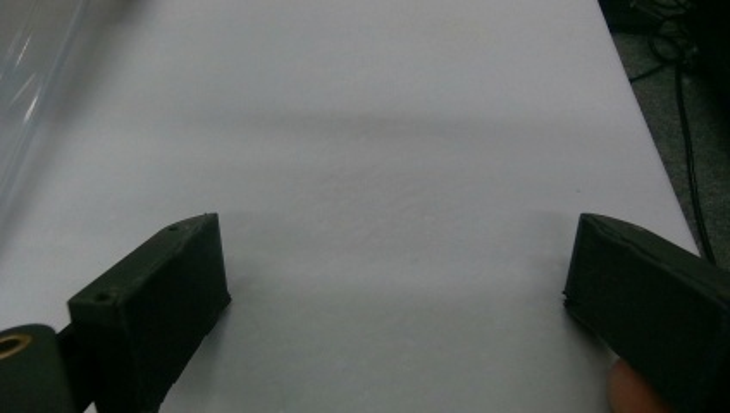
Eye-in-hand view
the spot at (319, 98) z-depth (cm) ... 14
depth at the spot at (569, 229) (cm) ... 11
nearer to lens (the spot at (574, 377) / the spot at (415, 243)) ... spot at (574, 377)
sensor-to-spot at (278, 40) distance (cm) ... 15
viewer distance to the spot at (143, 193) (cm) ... 12
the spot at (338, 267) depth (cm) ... 11
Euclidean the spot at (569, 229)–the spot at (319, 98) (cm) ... 9
